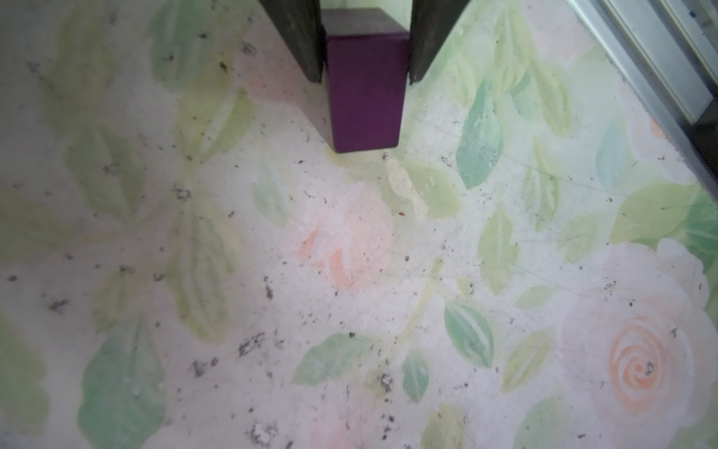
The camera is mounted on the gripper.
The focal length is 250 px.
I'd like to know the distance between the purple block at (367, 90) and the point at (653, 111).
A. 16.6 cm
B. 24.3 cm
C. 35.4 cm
A. 16.6 cm
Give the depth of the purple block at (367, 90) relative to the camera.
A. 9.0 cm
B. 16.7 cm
A. 9.0 cm
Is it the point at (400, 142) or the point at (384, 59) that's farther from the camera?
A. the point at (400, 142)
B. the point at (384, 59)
A. the point at (400, 142)
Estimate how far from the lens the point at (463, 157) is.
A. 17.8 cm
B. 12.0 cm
B. 12.0 cm
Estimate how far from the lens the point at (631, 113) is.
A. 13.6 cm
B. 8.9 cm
A. 13.6 cm
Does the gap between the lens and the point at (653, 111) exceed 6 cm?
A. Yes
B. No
A. Yes
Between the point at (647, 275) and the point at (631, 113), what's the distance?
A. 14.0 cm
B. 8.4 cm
B. 8.4 cm
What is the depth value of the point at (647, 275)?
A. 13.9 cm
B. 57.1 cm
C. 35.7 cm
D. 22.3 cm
A. 13.9 cm
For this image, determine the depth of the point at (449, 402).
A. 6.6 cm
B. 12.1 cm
B. 12.1 cm
